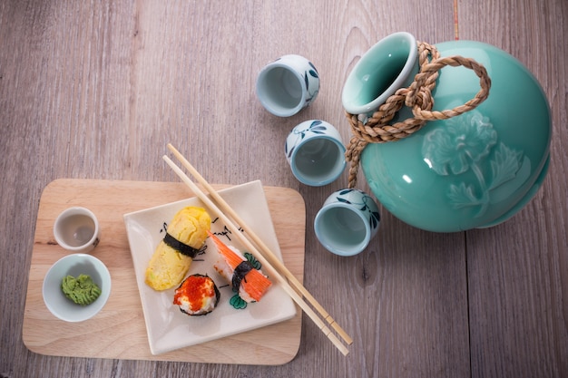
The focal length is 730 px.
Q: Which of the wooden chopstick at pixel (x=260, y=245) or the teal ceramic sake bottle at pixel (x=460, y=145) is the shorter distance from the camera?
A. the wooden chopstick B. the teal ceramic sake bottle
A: B.
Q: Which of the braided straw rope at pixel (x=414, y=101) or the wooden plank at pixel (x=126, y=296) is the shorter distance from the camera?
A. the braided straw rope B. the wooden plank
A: A.
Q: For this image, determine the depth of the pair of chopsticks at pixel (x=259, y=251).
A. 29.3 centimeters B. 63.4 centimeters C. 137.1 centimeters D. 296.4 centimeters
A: B.
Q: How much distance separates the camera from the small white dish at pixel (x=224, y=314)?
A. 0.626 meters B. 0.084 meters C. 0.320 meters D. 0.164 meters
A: A.
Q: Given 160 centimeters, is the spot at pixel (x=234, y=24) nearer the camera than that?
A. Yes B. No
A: A.
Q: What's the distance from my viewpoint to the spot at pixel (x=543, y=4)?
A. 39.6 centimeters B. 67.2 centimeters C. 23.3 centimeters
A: B.
